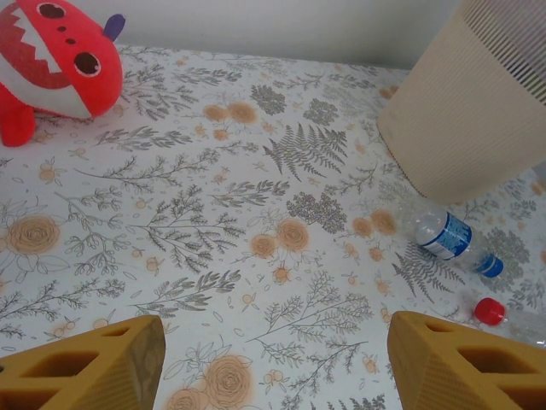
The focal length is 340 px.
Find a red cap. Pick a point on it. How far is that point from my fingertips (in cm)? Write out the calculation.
Where the fingertips would meet: at (276, 330), depth: about 9.3 cm
Red cap: at (490, 312), depth: about 41.0 cm
Ahead = object depth - fingertip depth = 41.0 - 9.3 = 31.7 cm
Right of the fingertips: about 27.0 cm
Down from the fingertips: about 9.7 cm
Total distance = sqrt(ahead^2 + right^2 + down^2) = sqrt(31.7^2 + 27.0^2 + 9.7^2) = 42.8 cm
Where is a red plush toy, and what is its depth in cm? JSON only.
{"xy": [60, 59], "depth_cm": 31.2}
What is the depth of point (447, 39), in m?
0.440
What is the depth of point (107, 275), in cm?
30.8
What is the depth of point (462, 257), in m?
0.435
